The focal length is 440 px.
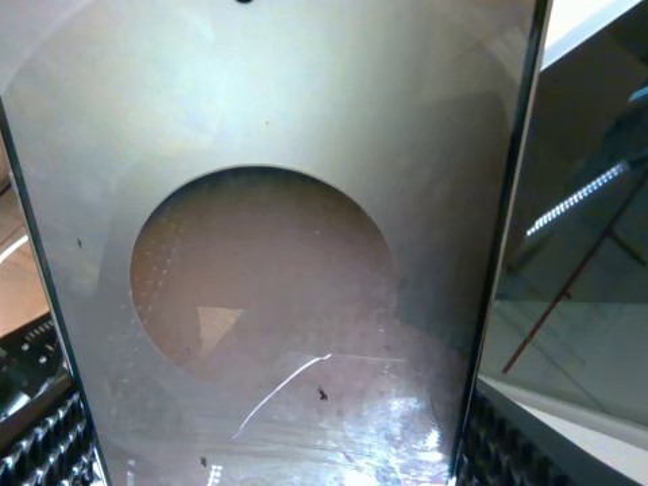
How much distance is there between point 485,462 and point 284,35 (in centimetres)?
8.8

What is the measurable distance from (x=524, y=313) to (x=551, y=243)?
49.2 cm

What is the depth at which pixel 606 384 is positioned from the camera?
90.07 inches

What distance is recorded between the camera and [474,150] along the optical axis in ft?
0.248

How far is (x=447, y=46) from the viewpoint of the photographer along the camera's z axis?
68mm

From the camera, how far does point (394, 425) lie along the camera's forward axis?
0.311 ft

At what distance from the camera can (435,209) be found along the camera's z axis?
0.261 feet

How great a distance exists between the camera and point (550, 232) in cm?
267.2

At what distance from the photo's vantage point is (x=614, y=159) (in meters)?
2.461

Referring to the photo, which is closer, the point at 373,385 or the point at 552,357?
the point at 373,385

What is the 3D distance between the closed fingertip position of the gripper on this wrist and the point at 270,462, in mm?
16

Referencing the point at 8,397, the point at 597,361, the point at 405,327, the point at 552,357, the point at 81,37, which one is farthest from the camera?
the point at 552,357

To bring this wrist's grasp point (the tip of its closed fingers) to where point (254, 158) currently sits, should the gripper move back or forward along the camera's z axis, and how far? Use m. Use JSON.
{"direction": "back", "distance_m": 0.022}

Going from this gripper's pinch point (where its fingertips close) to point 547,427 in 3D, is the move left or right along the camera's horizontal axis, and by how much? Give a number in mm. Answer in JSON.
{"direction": "right", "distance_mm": 46}

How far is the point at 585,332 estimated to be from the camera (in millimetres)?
2595

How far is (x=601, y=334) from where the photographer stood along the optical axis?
250.7 cm

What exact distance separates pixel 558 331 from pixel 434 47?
305.2cm

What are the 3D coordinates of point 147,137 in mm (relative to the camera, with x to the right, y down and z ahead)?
(-29, -17, 70)

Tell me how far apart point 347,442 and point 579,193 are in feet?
9.291

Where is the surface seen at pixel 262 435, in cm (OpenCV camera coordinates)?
(-1.4, 4.2, 9.6)

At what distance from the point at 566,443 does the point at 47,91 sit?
3.84 inches

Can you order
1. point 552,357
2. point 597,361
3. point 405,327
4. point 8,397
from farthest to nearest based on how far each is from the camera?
1. point 552,357
2. point 597,361
3. point 8,397
4. point 405,327

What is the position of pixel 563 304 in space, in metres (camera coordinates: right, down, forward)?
(1.451, 0.375, 2.805)

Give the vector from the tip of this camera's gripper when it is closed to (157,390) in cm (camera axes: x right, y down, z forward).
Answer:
(-2.6, -0.3, -0.5)

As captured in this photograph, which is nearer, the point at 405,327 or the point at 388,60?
the point at 388,60

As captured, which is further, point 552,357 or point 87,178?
point 552,357

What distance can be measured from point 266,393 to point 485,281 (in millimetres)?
50
